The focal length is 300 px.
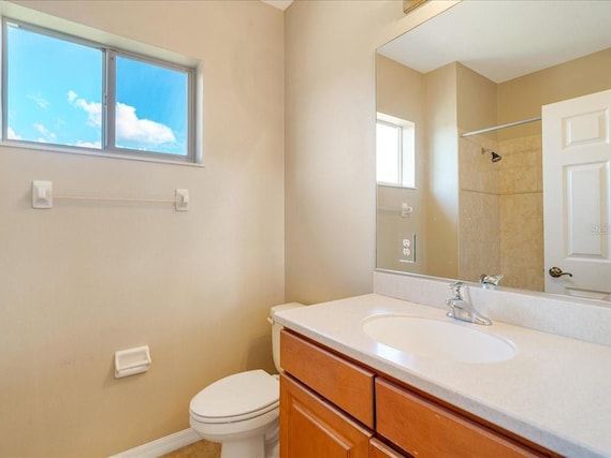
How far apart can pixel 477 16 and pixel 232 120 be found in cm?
135

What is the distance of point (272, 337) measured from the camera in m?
1.93

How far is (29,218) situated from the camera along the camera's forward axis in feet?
4.44

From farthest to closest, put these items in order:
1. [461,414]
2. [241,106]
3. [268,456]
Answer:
1. [241,106]
2. [268,456]
3. [461,414]

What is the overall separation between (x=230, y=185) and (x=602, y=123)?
5.48 ft

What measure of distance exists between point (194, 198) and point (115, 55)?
89 cm

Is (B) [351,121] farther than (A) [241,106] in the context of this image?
No

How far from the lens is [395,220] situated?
1456 mm

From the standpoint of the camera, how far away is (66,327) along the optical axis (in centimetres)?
143

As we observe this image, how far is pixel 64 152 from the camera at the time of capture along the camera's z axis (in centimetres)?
142

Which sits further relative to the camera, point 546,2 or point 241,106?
point 241,106

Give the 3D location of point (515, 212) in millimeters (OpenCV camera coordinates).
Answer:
(712, -55, 1041)

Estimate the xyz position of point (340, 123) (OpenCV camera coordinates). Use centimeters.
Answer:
(20, -59, 169)

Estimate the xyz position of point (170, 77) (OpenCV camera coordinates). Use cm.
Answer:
(-84, -94, 186)

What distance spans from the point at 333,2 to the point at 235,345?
6.99 feet

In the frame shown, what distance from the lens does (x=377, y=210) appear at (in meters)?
1.50

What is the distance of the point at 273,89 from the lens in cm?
209

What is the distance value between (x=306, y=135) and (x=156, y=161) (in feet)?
2.97

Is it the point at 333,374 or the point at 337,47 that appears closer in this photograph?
the point at 333,374

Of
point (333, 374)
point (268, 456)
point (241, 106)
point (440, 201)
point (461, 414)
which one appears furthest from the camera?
point (241, 106)

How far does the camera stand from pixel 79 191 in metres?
1.45

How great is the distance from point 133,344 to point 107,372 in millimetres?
165

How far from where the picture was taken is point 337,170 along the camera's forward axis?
1.72 meters
